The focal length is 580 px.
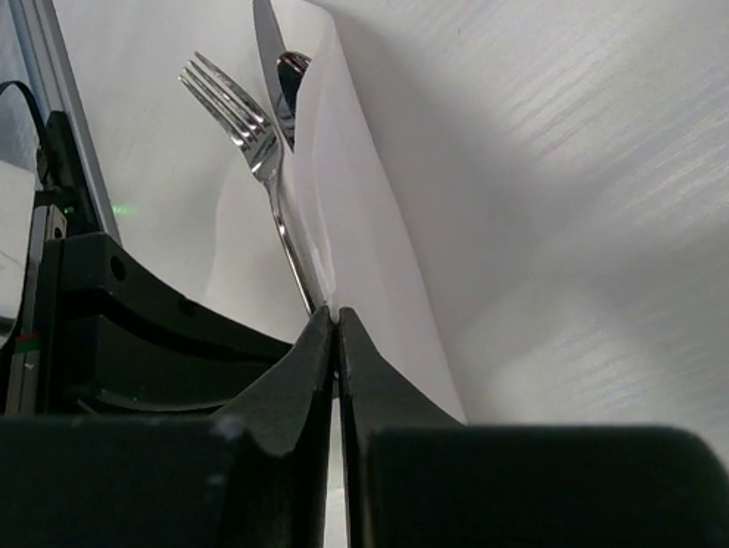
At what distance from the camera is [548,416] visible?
7.17 inches

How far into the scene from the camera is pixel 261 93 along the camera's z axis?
0.885 ft

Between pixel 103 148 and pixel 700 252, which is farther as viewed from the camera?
pixel 103 148

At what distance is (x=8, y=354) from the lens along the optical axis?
5.78 inches

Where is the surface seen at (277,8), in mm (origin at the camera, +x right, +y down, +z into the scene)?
(-39, -121, 255)

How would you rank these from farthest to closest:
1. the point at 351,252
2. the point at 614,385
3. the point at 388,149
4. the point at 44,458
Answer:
the point at 388,149 → the point at 351,252 → the point at 614,385 → the point at 44,458

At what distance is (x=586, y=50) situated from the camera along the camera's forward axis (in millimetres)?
161

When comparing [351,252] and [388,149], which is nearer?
[351,252]

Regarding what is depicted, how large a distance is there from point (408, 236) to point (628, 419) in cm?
9.3

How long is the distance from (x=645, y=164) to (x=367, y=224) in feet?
0.283

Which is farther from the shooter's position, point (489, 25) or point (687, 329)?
point (489, 25)

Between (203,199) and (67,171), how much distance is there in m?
0.202

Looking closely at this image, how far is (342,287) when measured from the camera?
180 millimetres

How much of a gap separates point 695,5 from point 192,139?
10.09 inches

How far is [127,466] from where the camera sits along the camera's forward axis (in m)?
0.032

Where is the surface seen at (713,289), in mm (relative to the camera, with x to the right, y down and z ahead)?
(87, 4, 146)

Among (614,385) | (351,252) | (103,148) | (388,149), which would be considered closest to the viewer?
(614,385)

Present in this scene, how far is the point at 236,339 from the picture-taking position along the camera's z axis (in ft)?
0.665

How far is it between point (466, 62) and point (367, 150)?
0.151 ft

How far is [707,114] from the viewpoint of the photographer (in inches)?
5.61

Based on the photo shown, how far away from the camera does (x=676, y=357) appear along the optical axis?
15.4 centimetres

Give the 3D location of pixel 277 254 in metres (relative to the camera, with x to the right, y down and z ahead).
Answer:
(-0.042, -0.010, 0.274)
